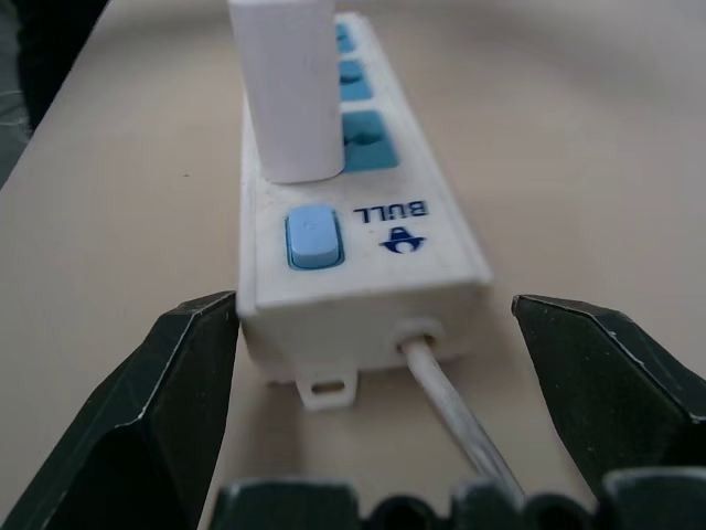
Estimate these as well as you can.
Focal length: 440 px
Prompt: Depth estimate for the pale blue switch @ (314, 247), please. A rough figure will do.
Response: 0.09 meters

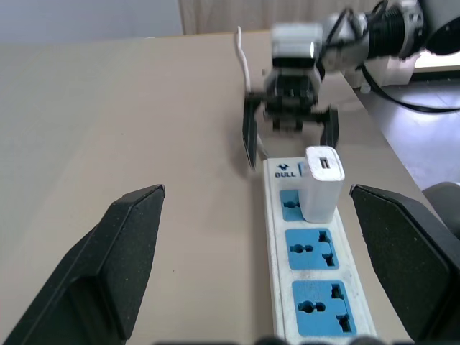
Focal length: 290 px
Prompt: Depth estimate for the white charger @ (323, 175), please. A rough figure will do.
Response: 0.19 meters

